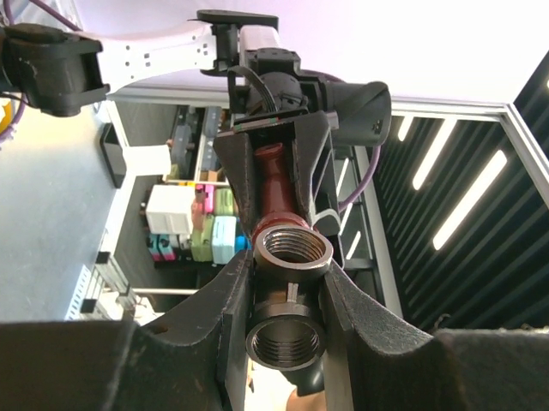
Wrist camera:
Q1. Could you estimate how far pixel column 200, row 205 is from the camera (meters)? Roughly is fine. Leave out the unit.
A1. 4.27

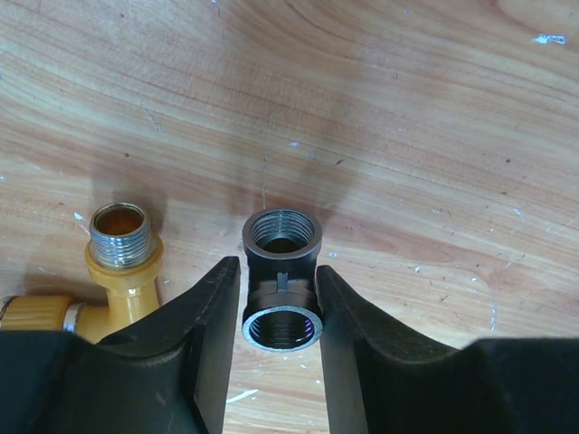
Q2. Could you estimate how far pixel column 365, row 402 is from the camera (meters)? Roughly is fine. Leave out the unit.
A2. 0.06

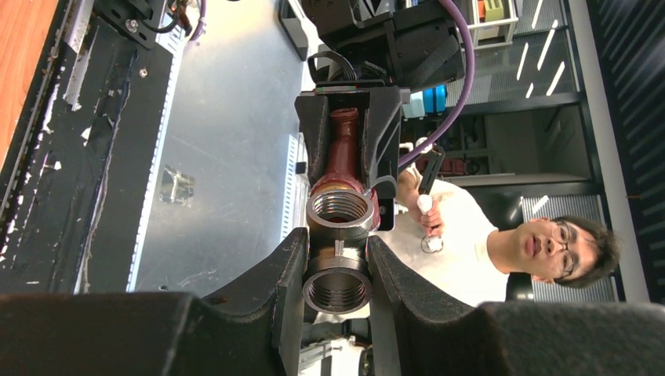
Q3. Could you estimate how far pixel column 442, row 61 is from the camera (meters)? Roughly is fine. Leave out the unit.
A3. 0.29

